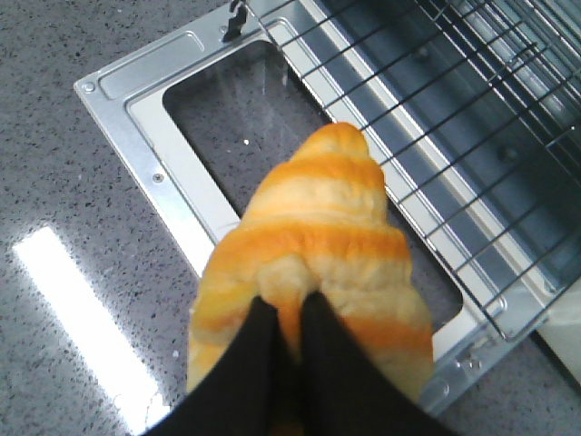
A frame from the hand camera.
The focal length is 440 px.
> Is pixel (4, 54) at a shallower depth than pixel (242, 273)? Return a boolean.
False
> Estimate the distance that separates pixel (242, 273) and pixel (130, 206). A rough figure will do.
My estimate is 208 mm.
> Where along the depth axis is pixel (162, 45), counting from the camera? A rough figure will do.
Approximately 302 mm.
> What's the straight distance from pixel (417, 28) over to pixel (497, 35)? A rough figure will do.
66 mm
